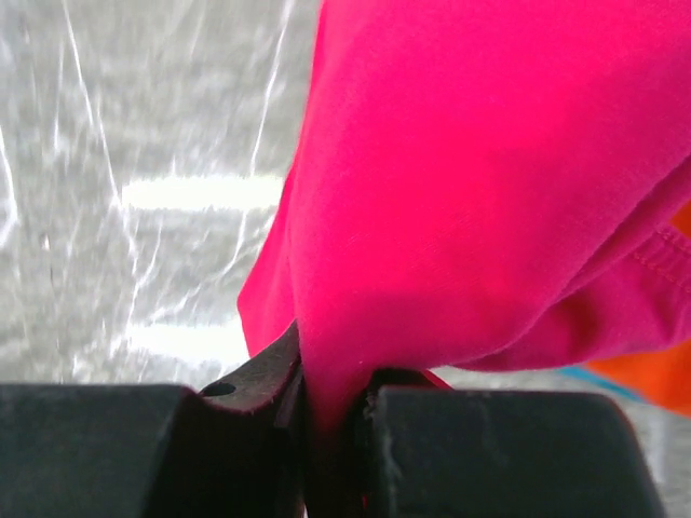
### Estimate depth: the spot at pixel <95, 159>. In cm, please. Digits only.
39.5

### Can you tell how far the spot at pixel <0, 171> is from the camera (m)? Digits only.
0.409

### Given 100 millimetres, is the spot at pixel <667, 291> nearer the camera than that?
no

